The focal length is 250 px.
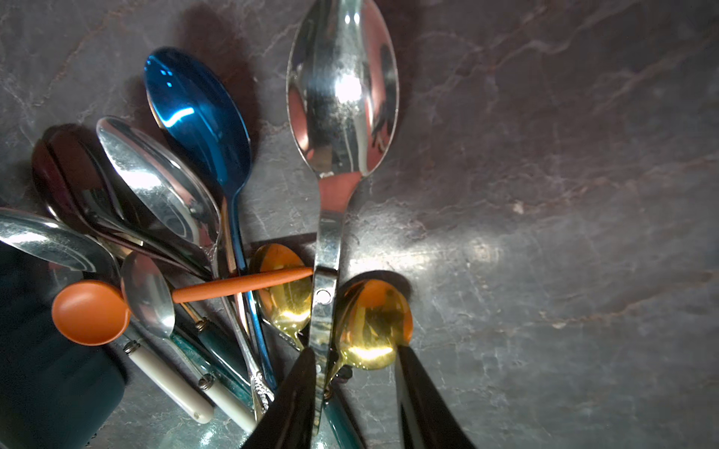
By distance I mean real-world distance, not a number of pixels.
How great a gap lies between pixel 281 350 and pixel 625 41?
21.4 cm

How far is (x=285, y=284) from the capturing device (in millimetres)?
131

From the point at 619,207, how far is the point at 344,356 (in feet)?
0.45

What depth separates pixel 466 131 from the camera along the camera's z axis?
0.10 metres

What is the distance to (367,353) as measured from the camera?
0.13 m

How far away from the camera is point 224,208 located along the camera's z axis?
0.409ft

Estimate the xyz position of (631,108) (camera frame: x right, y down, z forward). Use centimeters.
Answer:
(9.6, -3.6, 8.7)

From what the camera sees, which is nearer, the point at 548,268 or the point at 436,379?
the point at 548,268

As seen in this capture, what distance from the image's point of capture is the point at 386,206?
118mm

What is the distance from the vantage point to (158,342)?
0.640 ft

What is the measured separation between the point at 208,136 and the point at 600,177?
0.501ft

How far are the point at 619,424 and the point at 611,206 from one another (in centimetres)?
12.9

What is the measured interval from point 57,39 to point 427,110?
0.17 meters

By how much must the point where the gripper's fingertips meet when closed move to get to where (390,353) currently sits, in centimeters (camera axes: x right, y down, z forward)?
(1.7, 1.1, 3.0)

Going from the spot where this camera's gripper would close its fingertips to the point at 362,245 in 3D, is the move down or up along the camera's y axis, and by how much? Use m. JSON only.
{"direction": "up", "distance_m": 0.038}

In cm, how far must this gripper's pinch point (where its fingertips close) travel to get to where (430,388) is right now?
3.1

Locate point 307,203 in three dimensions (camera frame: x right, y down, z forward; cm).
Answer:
(-2.3, -0.7, 12.4)

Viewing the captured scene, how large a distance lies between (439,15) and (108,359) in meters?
0.30

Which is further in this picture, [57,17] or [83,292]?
[83,292]

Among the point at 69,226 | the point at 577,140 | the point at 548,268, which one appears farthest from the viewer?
the point at 69,226

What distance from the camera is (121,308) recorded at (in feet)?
0.53

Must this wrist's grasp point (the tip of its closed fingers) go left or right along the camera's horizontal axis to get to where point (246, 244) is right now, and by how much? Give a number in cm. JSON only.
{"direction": "left", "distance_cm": 6.2}

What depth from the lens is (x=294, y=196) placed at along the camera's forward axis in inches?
4.88

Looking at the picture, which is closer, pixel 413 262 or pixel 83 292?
pixel 413 262

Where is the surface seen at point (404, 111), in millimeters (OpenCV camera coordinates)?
(20, -40, 101)

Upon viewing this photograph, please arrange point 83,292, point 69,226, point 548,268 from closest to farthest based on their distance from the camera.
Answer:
point 548,268, point 69,226, point 83,292

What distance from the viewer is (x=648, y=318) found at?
0.378 ft
